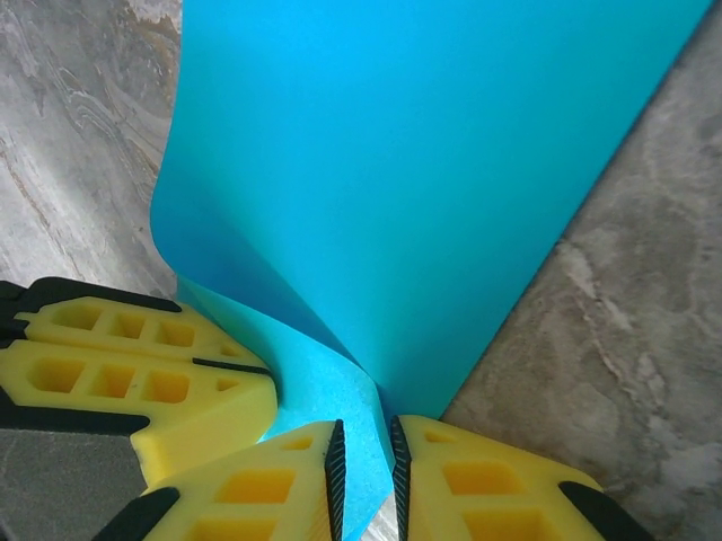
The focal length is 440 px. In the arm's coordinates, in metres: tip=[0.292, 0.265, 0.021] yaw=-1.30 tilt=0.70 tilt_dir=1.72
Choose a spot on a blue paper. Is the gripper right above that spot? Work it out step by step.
Blue paper: at (379, 163)
Where the gripper would land: (388, 419)
Gap right in the picture: about -0.001 m
Gap up in the picture: about 0.055 m
Picture right, in the arm's axes = (cos(yaw), sin(yaw)) = (cos(-1.30), sin(-1.30)) = (0.267, -0.964)
Picture up, in the arm's axes = (-sin(yaw), cos(yaw)) = (0.964, 0.267)
Move = gap right * picture right + gap up * picture up = -0.001 * (0.267, -0.964) + 0.055 * (0.964, 0.267) = (0.053, 0.016) m
Goal = tip + move = (0.292, 0.265) + (0.053, 0.016) = (0.345, 0.281) m
Distance to move = sqrt(0.053^2 + 0.016^2) = 0.055 m
Lined up (within 0.02 m)? 0.055 >= 0.02, so no
